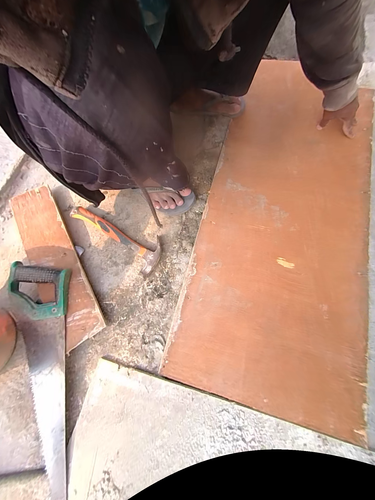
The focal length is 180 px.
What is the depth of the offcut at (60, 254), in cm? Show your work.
Edge pixels: (25, 191), (87, 339)
Real span ≈ 38.3 cm
Span in pixels = √((87 − 25)² + (339 − 191)²) = 160 px
Depth = focal length × real span / span in pixels = 180 × 38.3 / 160 = 43.1 cm
